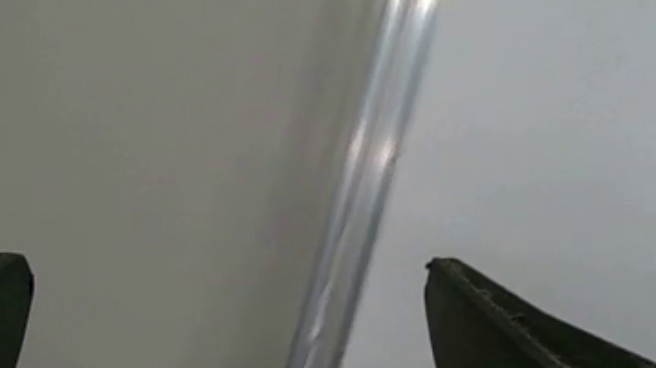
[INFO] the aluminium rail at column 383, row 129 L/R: Right.
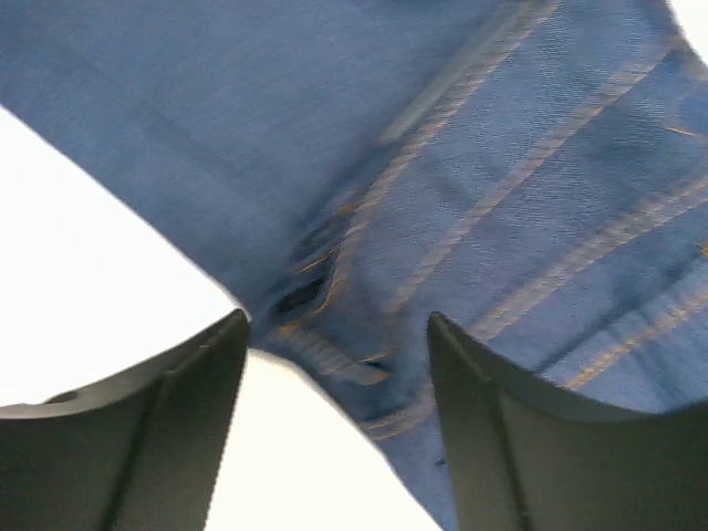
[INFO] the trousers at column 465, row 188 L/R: Right.
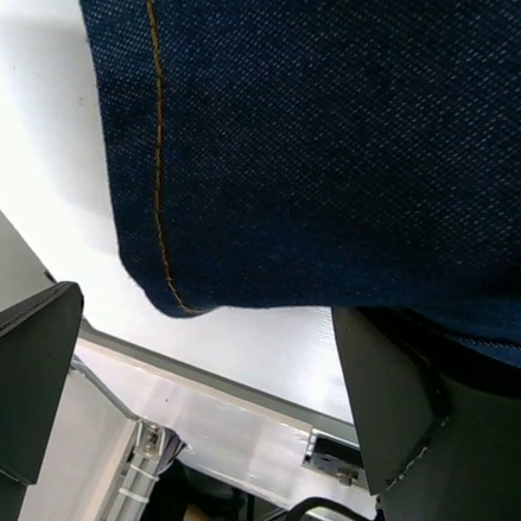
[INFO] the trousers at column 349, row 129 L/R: Right.
